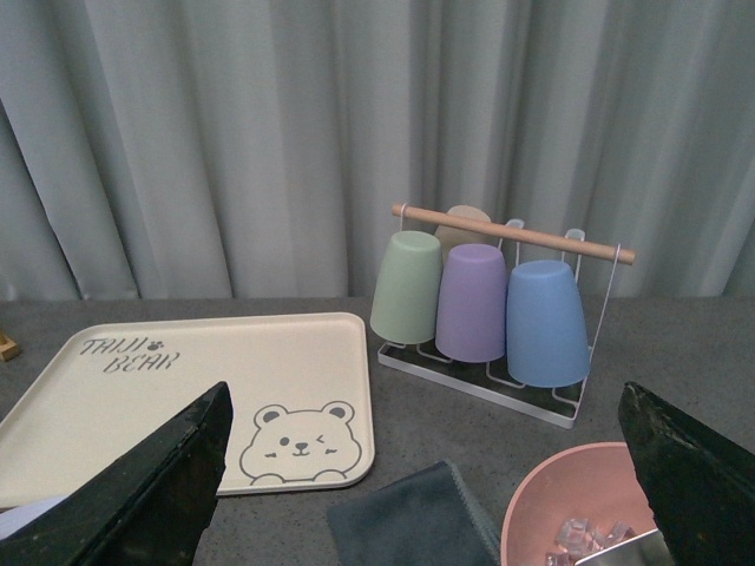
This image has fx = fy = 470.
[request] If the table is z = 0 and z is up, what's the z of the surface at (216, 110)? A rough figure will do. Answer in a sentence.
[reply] The surface at (216, 110) is 268 mm above the table.
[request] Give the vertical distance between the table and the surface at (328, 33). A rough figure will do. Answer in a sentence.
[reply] Measured up from the table, the surface at (328, 33) is at 350 mm.
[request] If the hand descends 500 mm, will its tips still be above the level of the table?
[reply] No.
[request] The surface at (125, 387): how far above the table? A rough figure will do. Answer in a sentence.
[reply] Measured up from the table, the surface at (125, 387) is at 0 mm.
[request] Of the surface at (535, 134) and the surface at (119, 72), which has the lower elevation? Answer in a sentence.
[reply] Of the surface at (535, 134) and the surface at (119, 72), the surface at (535, 134) is lower.
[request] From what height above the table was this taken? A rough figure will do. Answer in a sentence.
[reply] The lens's height over the table is 356 mm.
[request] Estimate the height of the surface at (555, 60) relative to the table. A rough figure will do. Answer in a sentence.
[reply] Relative to the table, the height of the surface at (555, 60) is 320 mm.
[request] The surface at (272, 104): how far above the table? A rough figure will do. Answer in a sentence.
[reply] Relative to the table, the height of the surface at (272, 104) is 277 mm.
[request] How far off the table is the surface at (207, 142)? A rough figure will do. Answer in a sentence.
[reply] The surface at (207, 142) is 229 mm above the table.
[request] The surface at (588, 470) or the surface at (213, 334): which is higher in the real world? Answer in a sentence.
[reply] The one that's higher is the surface at (588, 470).
